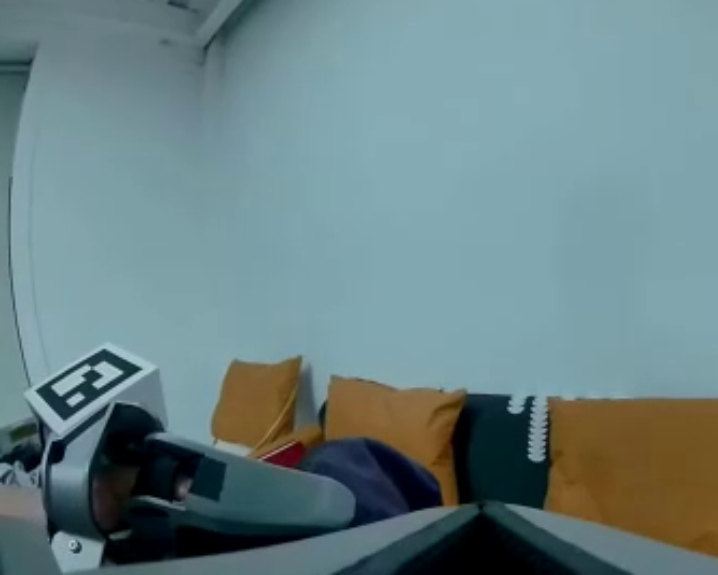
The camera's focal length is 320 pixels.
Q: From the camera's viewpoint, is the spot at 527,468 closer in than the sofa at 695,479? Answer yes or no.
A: no
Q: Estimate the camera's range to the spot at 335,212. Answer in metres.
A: It's 1.26 metres away.
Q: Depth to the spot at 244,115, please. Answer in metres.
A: The camera is 1.77 metres from the spot at 244,115.
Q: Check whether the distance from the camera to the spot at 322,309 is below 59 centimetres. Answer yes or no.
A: no
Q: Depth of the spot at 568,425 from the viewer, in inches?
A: It's 21 inches away.
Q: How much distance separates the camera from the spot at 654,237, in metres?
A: It's 0.53 metres away.
